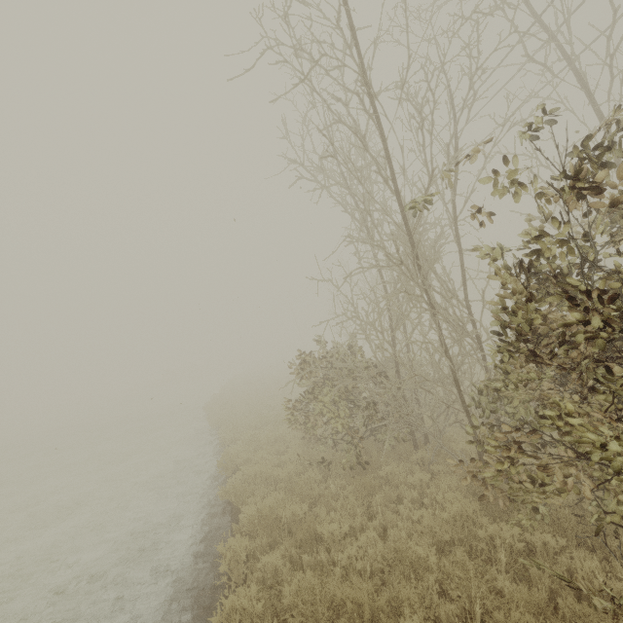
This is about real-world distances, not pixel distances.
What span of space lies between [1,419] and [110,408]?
96.0 ft

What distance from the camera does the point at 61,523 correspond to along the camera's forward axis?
9.71 metres

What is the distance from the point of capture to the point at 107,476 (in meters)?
13.2

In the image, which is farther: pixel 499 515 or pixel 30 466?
pixel 30 466

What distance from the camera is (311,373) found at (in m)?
8.33

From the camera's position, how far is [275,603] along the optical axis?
445cm

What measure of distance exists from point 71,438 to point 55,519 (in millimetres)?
14898

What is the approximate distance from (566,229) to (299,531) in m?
5.83

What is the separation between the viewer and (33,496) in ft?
40.6

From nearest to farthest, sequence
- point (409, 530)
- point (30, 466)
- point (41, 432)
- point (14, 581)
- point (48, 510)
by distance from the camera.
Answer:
1. point (409, 530)
2. point (14, 581)
3. point (48, 510)
4. point (30, 466)
5. point (41, 432)

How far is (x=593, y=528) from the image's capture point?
4484 millimetres

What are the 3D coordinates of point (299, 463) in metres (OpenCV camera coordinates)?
(-0.35, 4.39, 8.98)

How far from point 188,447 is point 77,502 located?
14.5 feet

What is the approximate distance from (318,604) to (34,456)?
75.0 feet

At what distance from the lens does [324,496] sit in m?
7.21

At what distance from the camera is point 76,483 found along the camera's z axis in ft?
42.8

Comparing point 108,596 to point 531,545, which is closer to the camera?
point 531,545

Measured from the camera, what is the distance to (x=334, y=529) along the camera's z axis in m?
5.42

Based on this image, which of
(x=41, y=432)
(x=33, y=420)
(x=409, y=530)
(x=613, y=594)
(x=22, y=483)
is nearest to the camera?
(x=613, y=594)

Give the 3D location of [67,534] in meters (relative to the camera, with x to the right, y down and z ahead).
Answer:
(-6.98, 6.40, 8.92)

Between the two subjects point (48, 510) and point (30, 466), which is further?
point (30, 466)

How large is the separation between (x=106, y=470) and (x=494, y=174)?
17.6 meters
